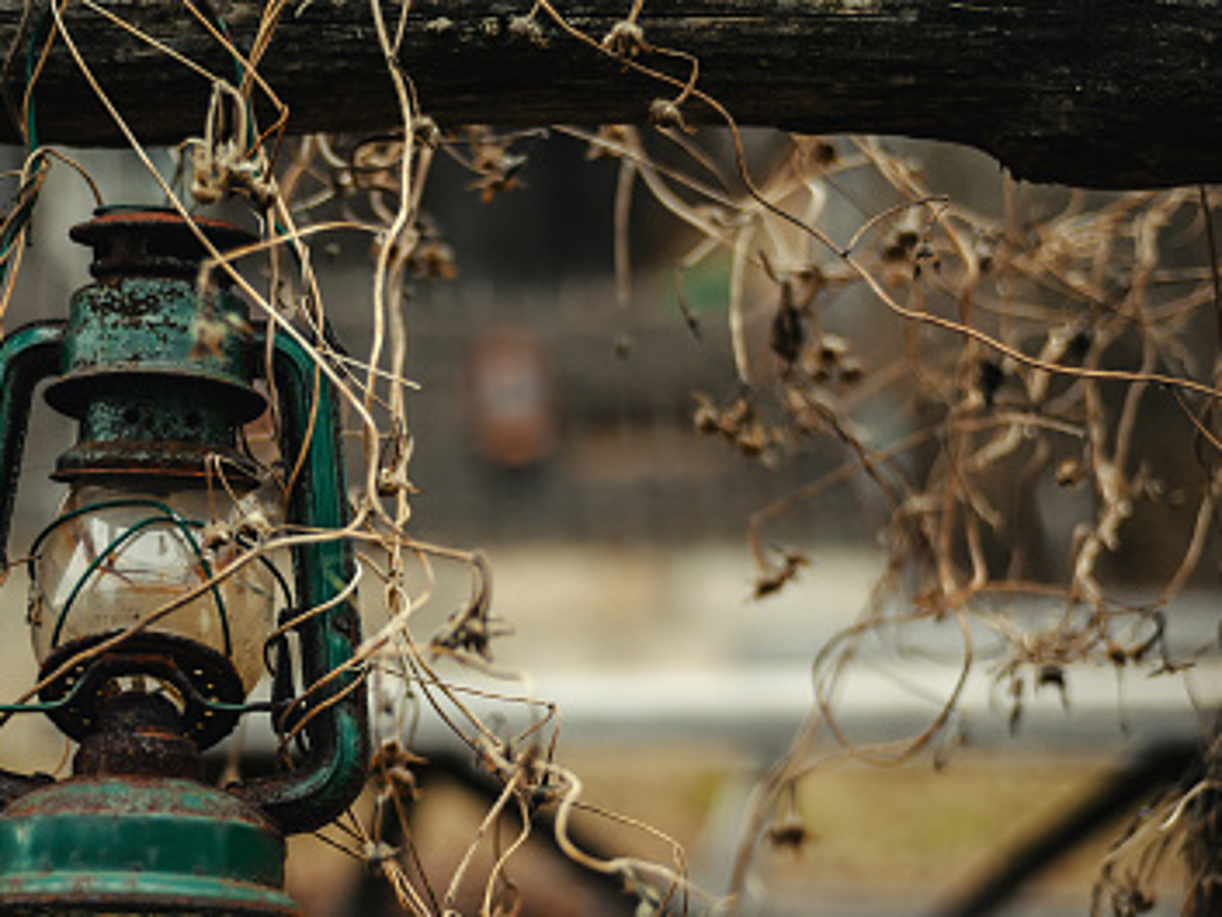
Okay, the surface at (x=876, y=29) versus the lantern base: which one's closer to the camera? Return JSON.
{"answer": "lantern base"}
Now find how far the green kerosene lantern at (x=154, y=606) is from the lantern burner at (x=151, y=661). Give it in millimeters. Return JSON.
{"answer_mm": 29}
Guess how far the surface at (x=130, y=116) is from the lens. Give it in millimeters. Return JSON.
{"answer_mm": 1000}
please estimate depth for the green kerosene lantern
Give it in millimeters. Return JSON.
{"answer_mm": 856}
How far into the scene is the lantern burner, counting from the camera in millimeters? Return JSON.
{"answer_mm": 835}
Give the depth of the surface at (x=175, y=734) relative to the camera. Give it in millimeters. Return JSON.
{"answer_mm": 840}
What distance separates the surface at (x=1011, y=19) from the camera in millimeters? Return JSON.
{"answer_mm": 954}
